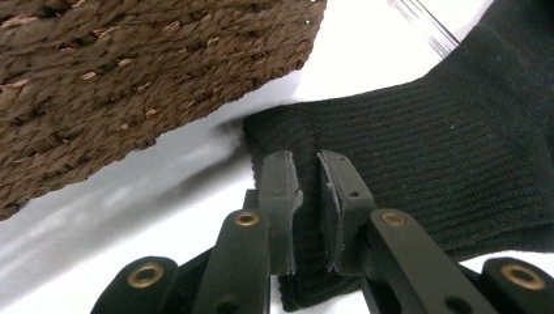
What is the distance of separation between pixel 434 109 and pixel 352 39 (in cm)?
5.7

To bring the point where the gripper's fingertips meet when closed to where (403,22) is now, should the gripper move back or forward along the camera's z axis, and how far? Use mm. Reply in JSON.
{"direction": "forward", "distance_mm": 44}

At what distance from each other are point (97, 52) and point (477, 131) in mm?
138

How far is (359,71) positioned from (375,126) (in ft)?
0.144

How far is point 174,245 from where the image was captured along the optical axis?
0.347 feet

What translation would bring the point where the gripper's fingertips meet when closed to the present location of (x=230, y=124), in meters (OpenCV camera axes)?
(-0.031, -0.020, 0.012)

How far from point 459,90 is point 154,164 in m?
0.139

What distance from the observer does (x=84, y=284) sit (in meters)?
0.098

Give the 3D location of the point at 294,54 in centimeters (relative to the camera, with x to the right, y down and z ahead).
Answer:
(0.8, -4.4, 12.3)

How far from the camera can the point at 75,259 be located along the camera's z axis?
0.100 m

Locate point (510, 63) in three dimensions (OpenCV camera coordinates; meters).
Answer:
(0.109, -0.043, 0.130)

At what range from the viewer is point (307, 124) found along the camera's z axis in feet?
0.336

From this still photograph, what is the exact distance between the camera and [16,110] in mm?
72

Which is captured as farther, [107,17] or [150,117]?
[150,117]

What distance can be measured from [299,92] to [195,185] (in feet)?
0.210

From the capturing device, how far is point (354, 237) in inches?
2.88

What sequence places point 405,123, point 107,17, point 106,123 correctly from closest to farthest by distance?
point 107,17, point 106,123, point 405,123

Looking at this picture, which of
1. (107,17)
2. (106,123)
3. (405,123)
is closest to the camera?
(107,17)

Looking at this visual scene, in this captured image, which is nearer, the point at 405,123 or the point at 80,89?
the point at 80,89

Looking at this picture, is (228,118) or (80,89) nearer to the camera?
(80,89)

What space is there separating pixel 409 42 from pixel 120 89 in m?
0.144

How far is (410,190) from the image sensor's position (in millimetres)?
99

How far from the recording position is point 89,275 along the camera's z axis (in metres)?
0.099

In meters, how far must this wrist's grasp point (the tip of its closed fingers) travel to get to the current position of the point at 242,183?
0.025

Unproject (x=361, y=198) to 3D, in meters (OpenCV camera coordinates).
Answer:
(0.022, 0.011, 0.074)

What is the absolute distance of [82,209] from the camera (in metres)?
0.106

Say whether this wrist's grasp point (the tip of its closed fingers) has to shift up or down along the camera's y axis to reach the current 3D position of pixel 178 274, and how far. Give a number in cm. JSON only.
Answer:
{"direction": "down", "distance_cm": 1.8}
